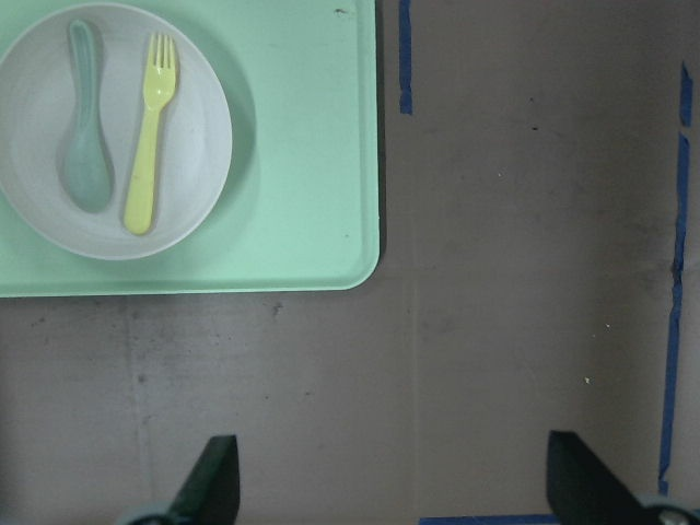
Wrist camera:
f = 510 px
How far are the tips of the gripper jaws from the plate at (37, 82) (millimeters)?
Distance from the claw tips to the plate at (37, 82) is estimated at 425 mm.
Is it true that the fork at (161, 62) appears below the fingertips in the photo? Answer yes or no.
No.
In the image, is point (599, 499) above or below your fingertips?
In the image, point (599, 499) is below the fingertips.
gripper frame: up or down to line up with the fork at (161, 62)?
To aim directly at the fork at (161, 62), the end effector must shift, in its own frame, up.
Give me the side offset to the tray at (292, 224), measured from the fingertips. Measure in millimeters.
I need to move sideways to line up with the tray at (292, 224), and the move is 66 mm left.
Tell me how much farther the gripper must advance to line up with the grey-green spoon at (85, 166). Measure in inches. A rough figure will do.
The forward distance from the fingertips along the gripper's axis to the grey-green spoon at (85, 166) is 11 in.
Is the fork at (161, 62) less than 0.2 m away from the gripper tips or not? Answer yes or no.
No.
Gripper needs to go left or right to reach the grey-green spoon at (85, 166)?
Compared with the jaws, the grey-green spoon at (85, 166) is off to the left.
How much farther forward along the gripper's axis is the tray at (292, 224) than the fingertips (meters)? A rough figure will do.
The approach-axis offset between the TCP and the tray at (292, 224) is 0.29 m.
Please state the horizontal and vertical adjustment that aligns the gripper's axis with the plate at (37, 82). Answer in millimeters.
To line the gripper up with the plate at (37, 82) in its own frame, it should move 273 mm left and 179 mm up.
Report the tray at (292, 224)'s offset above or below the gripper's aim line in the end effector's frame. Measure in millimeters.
The up/down move of the end effector in its own frame that lines it up with the tray at (292, 224) is 62 mm up.
